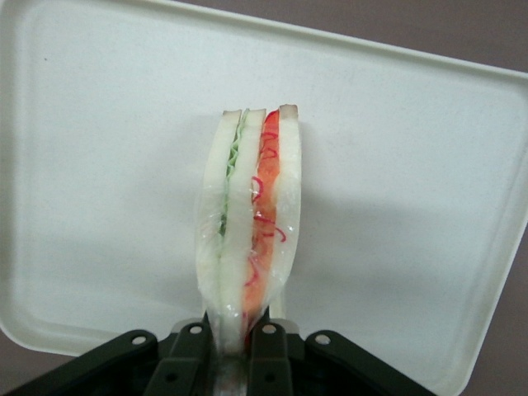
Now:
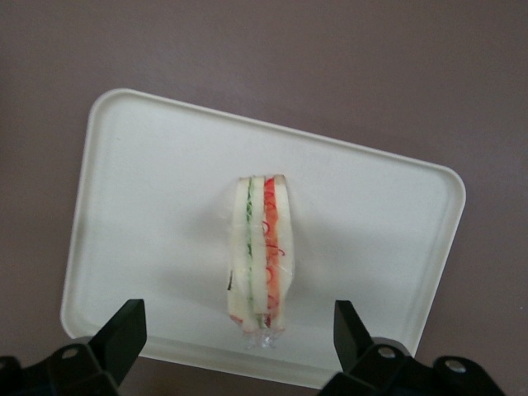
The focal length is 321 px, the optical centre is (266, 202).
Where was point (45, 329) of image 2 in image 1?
out of view
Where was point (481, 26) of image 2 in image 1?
out of view
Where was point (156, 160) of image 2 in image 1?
[103, 89]
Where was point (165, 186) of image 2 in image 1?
[119, 126]
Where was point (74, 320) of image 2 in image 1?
[17, 317]
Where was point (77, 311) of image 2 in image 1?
[19, 305]
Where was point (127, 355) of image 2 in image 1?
on the gripper
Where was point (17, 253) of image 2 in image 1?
out of view
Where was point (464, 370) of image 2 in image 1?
on the gripper
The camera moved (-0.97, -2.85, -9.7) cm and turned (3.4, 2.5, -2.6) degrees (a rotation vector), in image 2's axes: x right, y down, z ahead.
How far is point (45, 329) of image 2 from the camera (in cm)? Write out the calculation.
Match in image 1: out of view, so can't triangulate
Depth ~ 33.9 cm
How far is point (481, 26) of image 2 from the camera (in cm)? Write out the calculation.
Match in image 1: out of view, so can't triangulate
Depth ~ 30.7 cm
